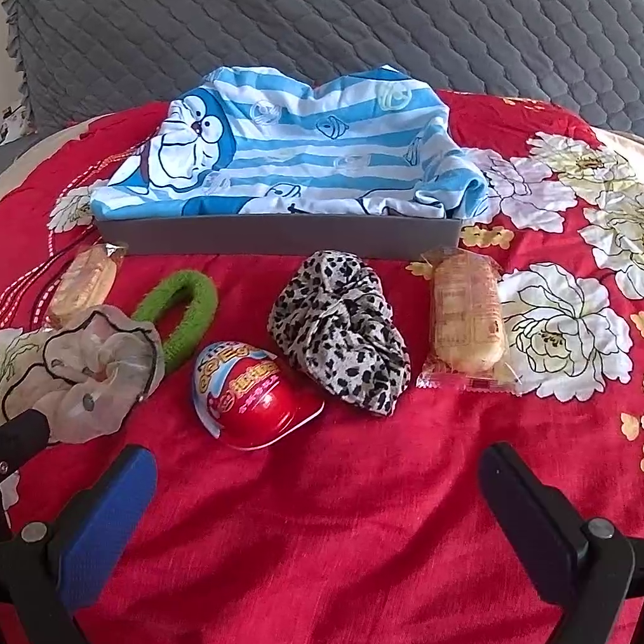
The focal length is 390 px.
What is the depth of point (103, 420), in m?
0.178
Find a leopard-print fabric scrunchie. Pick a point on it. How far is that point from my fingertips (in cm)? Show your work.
Where the fingertips would meet: pixel (323, 440), depth ≈ 12.9 cm
Leopard-print fabric scrunchie: pixel (329, 321), depth ≈ 18.0 cm
Ahead = object depth - fingertip depth = 18.0 - 12.9 = 5.1 cm
Right of the fingertips ≈ 0.3 cm
Down from the fingertips ≈ -4.2 cm
Total distance = √(ahead² + right² + down²) = √(5.1² + 0.3² + (-4.2)²) = 6.6 cm
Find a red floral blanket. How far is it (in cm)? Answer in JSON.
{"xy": [340, 567], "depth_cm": 14.2}
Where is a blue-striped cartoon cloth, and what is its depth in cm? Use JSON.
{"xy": [254, 140], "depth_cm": 39.0}
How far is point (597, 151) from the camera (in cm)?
35.9
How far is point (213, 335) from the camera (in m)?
0.238
